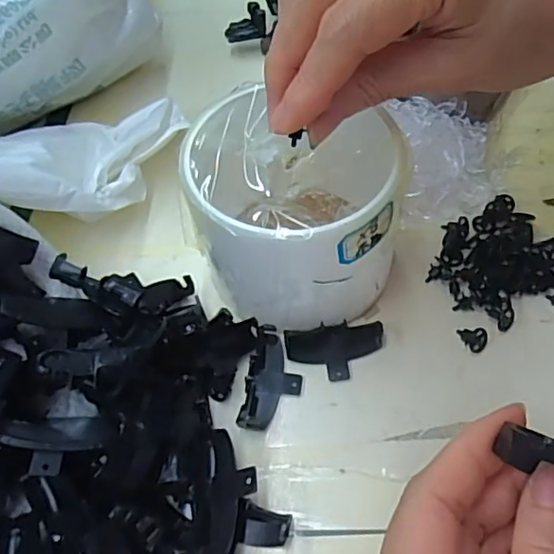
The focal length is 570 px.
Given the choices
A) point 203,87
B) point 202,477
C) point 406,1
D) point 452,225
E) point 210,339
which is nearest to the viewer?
point 406,1

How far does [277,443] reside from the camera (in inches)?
9.06

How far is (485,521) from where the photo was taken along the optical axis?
0.585 ft

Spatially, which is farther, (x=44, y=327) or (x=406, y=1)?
(x=44, y=327)

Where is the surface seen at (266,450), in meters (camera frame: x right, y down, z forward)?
(-0.003, 0.066, 0.229)

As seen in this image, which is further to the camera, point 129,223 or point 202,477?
point 129,223

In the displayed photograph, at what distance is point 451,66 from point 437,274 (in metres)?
0.107

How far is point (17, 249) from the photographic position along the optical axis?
0.770ft

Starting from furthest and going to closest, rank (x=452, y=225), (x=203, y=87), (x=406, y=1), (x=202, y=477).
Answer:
(x=203, y=87)
(x=452, y=225)
(x=202, y=477)
(x=406, y=1)

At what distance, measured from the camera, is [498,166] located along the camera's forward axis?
29.5 centimetres

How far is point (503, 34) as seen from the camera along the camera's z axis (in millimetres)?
167

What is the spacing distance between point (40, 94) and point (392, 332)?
0.217 m

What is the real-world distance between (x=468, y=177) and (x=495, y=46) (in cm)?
12.2

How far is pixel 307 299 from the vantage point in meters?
0.263

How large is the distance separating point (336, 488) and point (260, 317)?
7.8cm

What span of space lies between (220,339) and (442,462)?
0.108 meters

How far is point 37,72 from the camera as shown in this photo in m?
0.286

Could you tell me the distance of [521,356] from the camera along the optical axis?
0.239m

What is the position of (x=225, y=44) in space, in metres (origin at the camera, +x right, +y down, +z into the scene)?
(-0.033, -0.154, 0.371)

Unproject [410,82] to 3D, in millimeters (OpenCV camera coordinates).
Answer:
(46, -66, 188)

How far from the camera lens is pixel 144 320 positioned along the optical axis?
241 millimetres

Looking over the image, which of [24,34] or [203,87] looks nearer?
[24,34]

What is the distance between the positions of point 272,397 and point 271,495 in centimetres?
3.7
